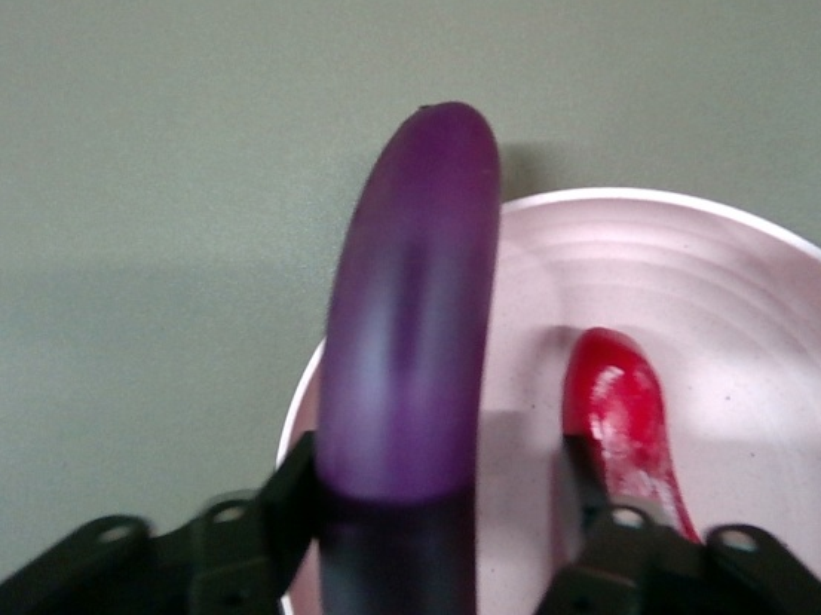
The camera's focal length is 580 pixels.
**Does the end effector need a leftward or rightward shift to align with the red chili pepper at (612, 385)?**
Right, I think.

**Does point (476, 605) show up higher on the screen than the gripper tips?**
No.

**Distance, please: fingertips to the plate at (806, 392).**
Estimated at 111mm.

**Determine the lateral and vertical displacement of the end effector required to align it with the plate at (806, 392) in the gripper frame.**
The gripper should go 108mm right and 24mm up.

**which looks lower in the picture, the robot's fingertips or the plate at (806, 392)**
The robot's fingertips are lower in the picture.

